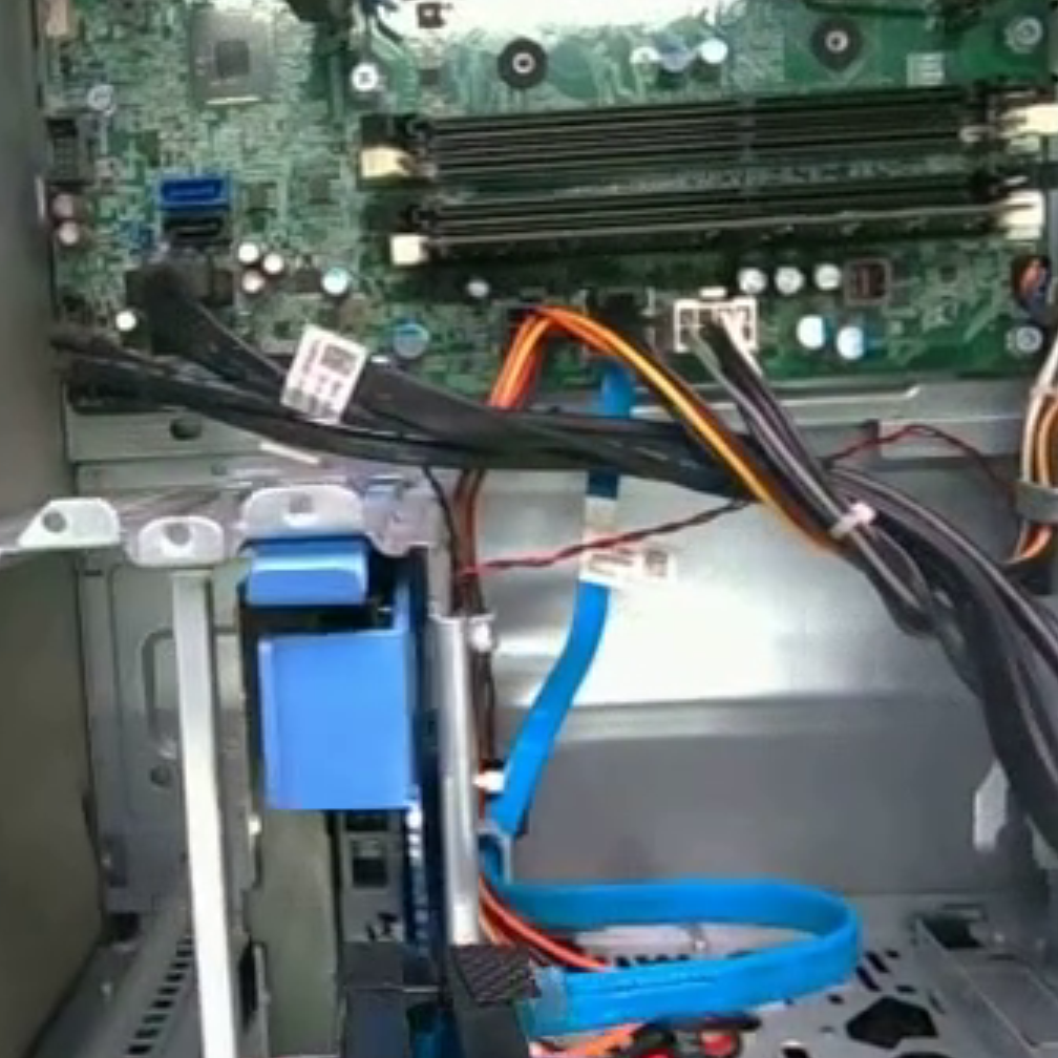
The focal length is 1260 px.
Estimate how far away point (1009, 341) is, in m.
0.303
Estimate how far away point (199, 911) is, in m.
0.191
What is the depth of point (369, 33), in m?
0.309
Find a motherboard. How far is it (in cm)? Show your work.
Location: (432, 42)
Edges: (45, 70), (1050, 70)
Span in pixels = 1050 − 45 = 1005 px
Physical span ≈ 24.5 cm
Depth = focal length × physical span / span in pixels = 1260 × 24.5 / 1005 = 30.7 cm
